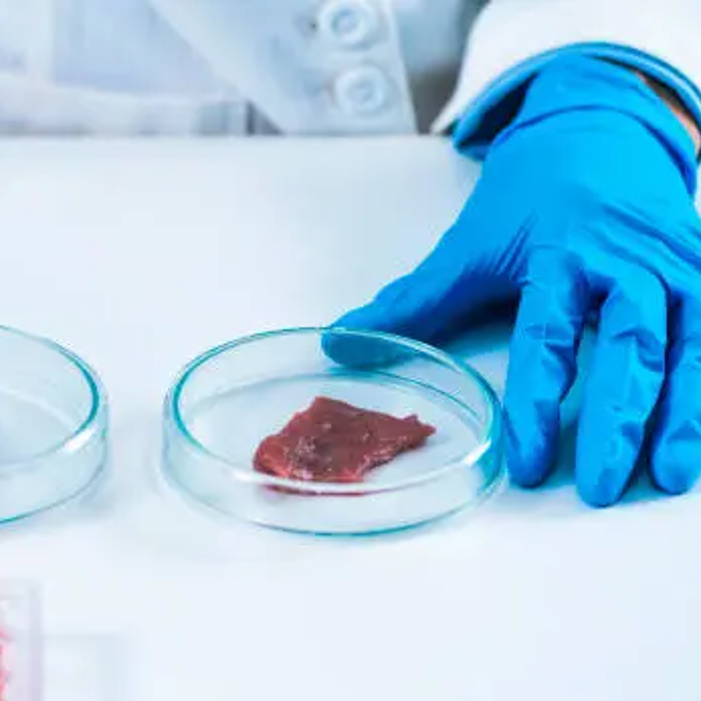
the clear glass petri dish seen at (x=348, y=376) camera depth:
0.767 m
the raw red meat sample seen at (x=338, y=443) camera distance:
0.726 m
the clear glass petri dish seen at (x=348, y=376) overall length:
0.104 m
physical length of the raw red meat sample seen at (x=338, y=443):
0.056 m
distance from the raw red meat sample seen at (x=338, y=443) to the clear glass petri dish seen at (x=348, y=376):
0.046 m
